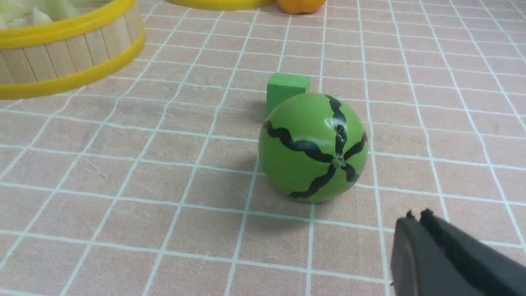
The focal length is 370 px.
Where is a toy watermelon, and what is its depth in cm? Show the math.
Position in the image: (313, 135)
Opposite edges: (265, 122), (361, 173)
Span in pixels = √((361 − 265)² + (173 − 122)²) = 109 px
Physical span ≈ 7.4 cm
Depth = focal length × physical span / span in pixels = 370 × 7.4 / 109 = 25.1 cm
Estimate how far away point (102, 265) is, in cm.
24.0
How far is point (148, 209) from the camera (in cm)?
27.3
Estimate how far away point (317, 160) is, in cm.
23.2
